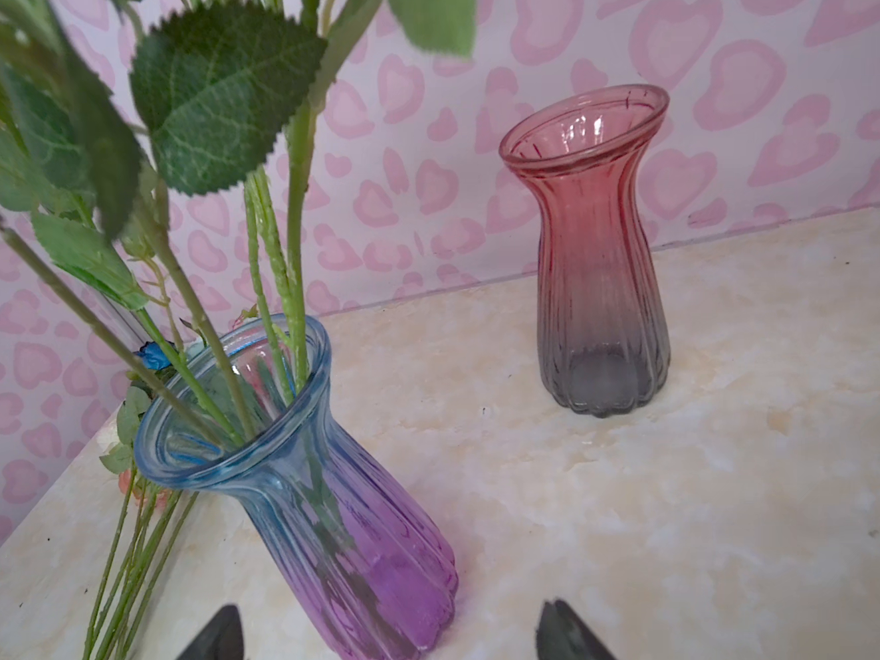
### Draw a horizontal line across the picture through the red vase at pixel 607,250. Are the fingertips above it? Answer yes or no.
No

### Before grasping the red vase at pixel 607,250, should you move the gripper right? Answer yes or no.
Yes

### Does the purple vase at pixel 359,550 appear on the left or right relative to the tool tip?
left

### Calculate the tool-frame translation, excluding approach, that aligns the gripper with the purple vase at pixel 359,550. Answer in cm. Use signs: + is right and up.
[-1.4, -10.2]

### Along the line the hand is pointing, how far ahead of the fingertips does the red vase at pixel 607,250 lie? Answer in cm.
24.1

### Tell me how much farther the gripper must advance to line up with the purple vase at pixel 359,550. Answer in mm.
115

